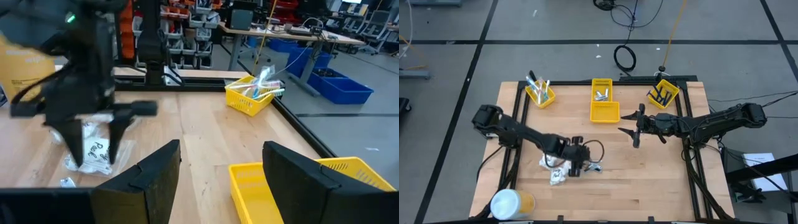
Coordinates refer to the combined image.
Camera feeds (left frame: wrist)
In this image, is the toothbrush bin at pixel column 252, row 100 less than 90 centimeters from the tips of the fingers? yep
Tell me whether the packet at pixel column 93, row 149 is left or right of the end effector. left
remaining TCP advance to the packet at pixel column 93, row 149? ~22.3 centimeters
